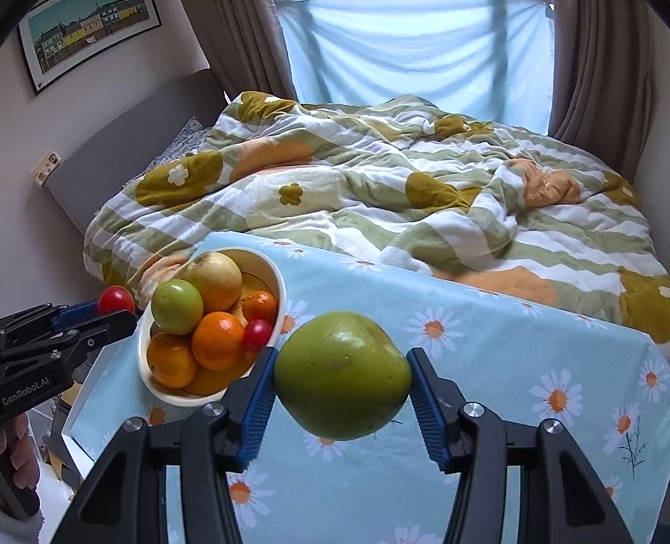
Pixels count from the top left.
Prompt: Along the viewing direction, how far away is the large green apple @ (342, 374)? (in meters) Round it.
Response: 0.09

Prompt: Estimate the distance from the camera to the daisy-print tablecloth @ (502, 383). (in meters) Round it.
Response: 0.21

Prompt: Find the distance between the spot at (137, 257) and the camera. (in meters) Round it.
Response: 0.73

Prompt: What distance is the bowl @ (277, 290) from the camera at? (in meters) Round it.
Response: 0.29

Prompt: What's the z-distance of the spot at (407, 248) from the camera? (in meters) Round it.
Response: 0.47

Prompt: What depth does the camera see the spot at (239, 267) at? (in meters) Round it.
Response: 0.34

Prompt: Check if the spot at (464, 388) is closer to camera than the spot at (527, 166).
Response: yes

